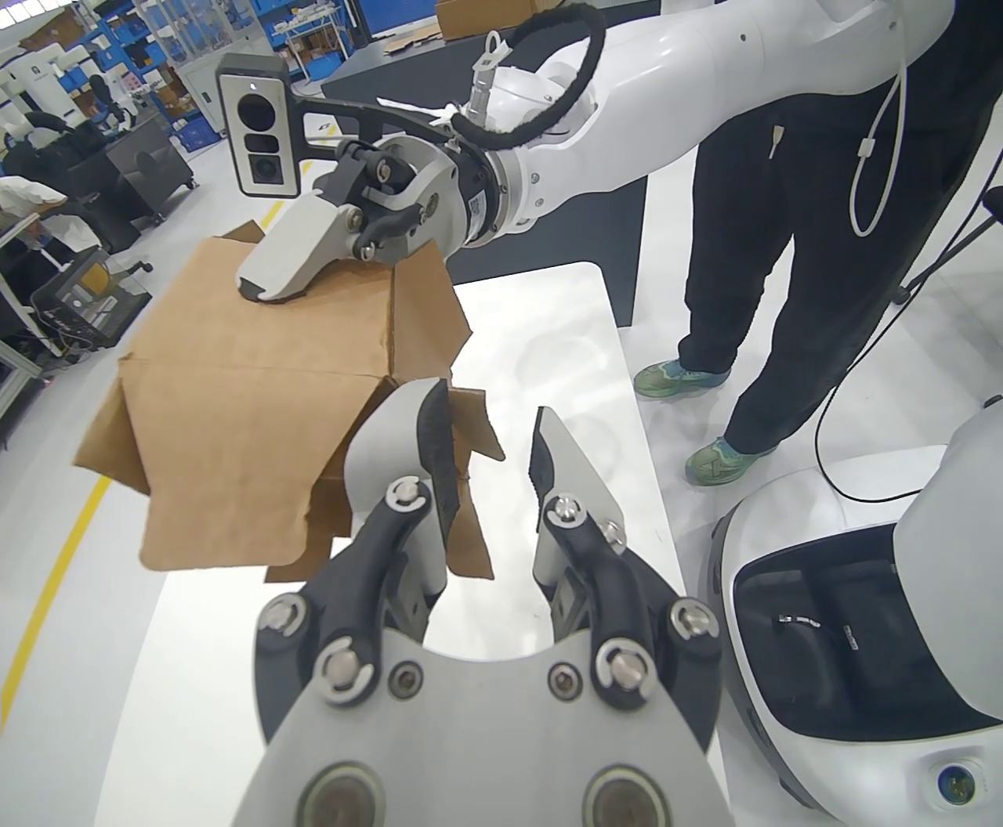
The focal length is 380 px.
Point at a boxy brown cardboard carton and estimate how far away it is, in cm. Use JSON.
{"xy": [235, 406], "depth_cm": 11.6}
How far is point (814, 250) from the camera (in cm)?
53.5
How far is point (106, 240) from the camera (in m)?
2.86
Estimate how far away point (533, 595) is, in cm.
35.1
